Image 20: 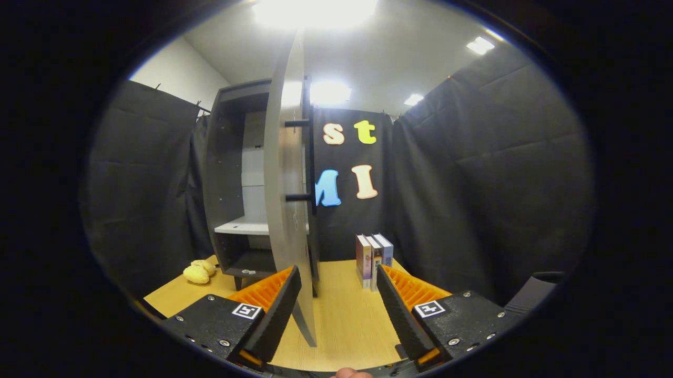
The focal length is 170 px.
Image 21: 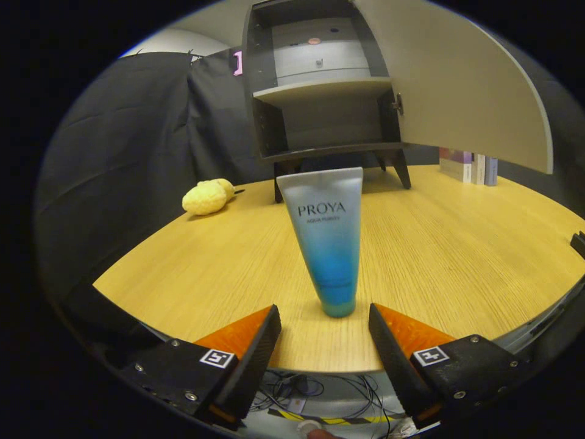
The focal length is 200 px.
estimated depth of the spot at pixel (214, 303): 194 mm
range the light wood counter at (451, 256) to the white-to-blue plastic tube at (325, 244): 171 mm
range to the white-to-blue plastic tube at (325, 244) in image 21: 108 mm
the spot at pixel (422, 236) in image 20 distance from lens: 996 mm
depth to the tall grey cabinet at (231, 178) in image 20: 648 mm
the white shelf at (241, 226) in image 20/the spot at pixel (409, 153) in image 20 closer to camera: the white shelf at (241, 226) in image 20
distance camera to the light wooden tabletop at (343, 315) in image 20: 426 mm
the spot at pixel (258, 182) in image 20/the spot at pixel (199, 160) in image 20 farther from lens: the spot at pixel (199, 160) in image 20
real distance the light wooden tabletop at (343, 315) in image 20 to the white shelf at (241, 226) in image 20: 496 mm
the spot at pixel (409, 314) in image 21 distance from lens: 122 mm
